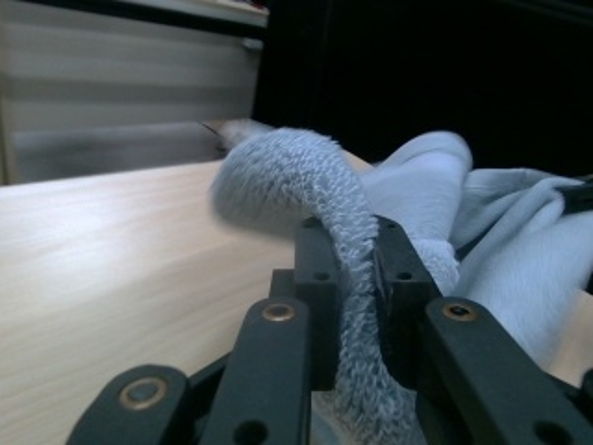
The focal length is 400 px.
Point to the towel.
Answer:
(323, 186)

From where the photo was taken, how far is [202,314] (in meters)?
0.330

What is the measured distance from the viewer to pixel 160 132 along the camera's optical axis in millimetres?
2225

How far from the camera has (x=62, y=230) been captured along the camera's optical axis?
0.371m

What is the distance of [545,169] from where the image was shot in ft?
3.489

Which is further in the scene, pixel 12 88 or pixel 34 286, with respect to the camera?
pixel 12 88

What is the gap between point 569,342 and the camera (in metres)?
0.425

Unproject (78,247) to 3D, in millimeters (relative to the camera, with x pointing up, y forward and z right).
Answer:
(-22, 357, -191)

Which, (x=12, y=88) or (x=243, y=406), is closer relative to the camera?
(x=243, y=406)

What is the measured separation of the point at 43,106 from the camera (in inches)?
53.65

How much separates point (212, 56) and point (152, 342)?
1648 mm

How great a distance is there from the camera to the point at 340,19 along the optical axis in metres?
1.333

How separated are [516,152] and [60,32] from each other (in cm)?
142.5

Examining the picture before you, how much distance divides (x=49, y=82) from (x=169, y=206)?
1196mm

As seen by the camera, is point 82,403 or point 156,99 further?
point 156,99

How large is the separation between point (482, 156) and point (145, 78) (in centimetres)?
125.2

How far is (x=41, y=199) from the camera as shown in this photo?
0.401 m

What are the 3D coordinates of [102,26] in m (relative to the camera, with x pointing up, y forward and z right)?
(0.654, 1.356, -0.647)
